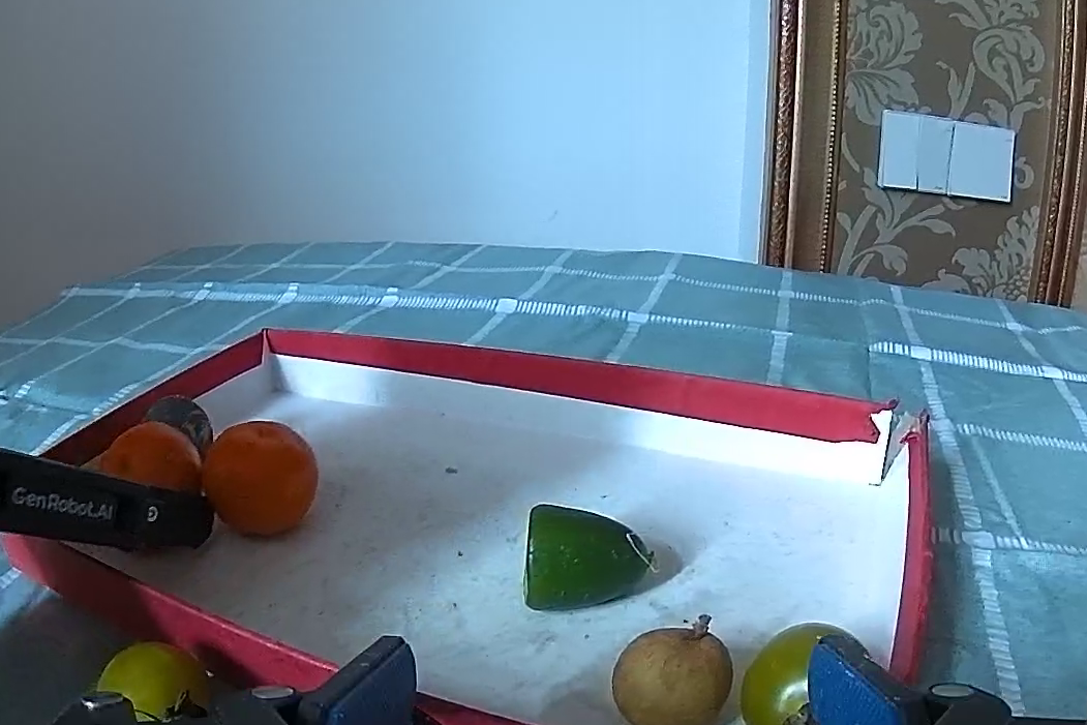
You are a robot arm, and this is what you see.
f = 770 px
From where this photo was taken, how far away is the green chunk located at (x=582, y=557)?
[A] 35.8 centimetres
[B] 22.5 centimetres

B

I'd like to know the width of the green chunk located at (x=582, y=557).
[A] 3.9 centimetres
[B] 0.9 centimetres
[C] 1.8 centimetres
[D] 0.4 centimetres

A

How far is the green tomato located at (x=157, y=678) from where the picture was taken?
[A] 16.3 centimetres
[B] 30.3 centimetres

A

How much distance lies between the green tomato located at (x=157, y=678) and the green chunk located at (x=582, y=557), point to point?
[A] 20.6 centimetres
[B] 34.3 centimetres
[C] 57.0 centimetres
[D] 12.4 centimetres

D

